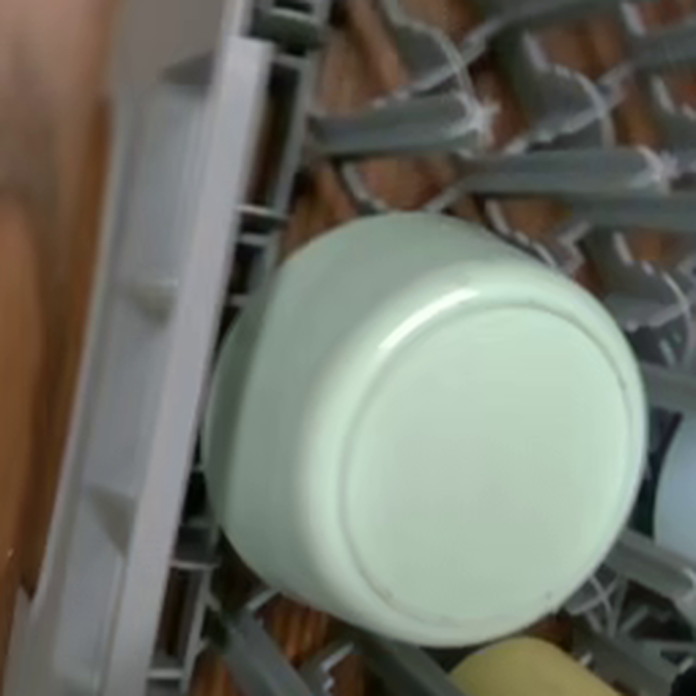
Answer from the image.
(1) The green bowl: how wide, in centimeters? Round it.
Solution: 11 cm
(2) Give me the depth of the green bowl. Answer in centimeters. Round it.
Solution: 21 cm
